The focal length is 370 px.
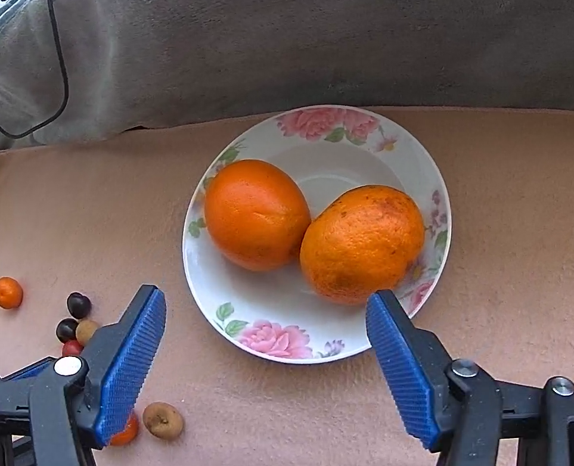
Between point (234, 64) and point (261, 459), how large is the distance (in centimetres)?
26.6

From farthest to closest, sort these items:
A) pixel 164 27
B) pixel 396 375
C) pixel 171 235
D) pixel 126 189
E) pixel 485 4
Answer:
1. pixel 126 189
2. pixel 171 235
3. pixel 164 27
4. pixel 485 4
5. pixel 396 375

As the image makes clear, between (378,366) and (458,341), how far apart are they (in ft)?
0.171

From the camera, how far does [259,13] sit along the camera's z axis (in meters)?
0.188

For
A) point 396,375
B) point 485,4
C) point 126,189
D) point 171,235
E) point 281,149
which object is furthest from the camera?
point 126,189

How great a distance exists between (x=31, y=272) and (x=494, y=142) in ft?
1.520

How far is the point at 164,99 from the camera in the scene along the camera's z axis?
0.259m

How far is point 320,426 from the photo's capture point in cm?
20.9

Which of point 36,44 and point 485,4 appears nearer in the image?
point 485,4

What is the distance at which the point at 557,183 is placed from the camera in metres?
0.209

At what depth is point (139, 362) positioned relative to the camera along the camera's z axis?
0.297 feet

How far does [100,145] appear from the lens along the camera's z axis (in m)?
0.369

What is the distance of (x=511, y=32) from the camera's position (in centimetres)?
16.5

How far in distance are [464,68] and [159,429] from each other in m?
0.316

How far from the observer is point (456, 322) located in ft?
0.686

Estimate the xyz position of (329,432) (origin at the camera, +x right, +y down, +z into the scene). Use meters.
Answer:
(0.028, 0.126, 0.206)

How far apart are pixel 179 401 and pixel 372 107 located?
0.864 ft

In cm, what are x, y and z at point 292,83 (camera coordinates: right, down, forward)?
(0.5, -10.8, 25.0)

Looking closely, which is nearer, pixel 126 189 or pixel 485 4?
pixel 485 4

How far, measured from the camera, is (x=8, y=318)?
32.4 centimetres

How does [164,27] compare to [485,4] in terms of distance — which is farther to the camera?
[164,27]

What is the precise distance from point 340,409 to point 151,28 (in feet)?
0.874

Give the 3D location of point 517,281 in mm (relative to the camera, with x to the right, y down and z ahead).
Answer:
(149, 35, 203)
